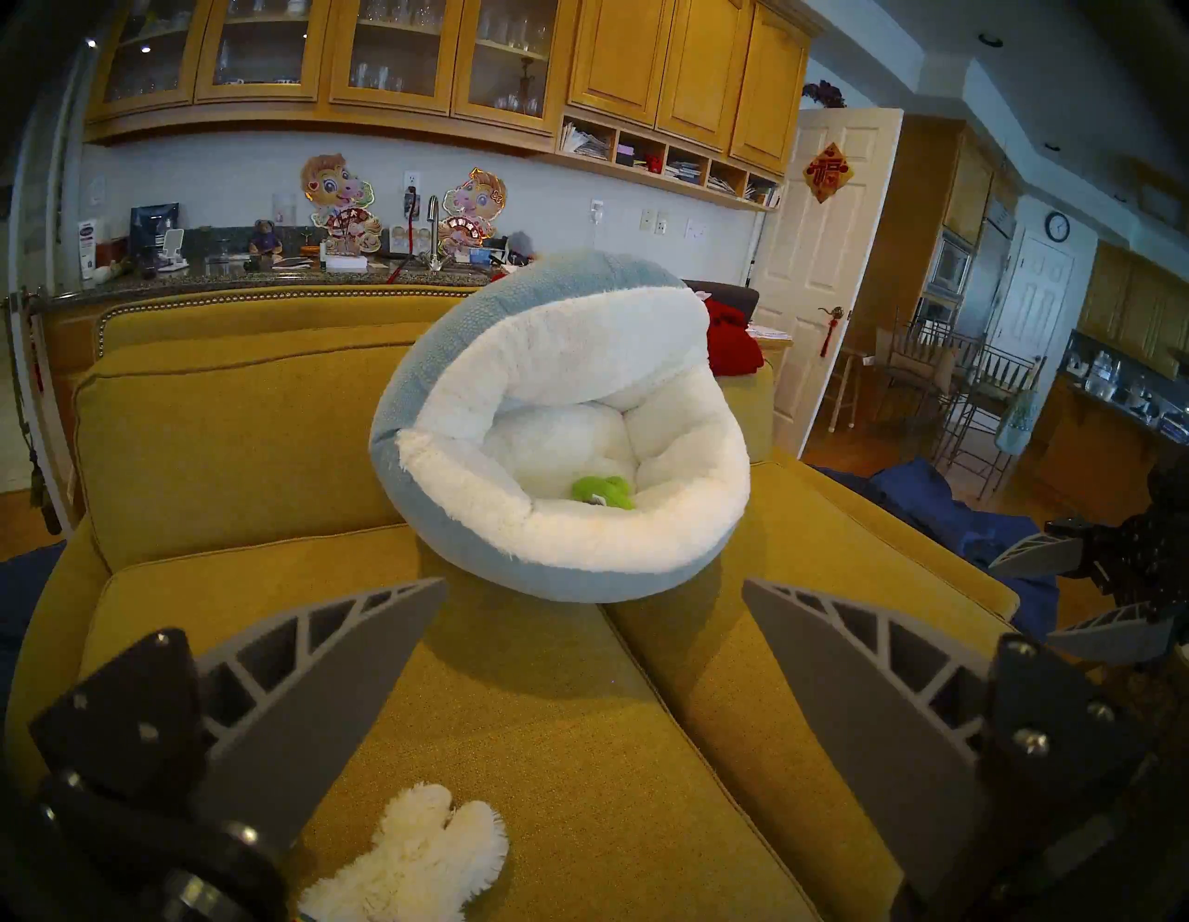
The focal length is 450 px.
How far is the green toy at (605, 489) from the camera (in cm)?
56.8
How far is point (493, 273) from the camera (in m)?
1.688
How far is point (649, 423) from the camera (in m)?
0.700
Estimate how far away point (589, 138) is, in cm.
173.9
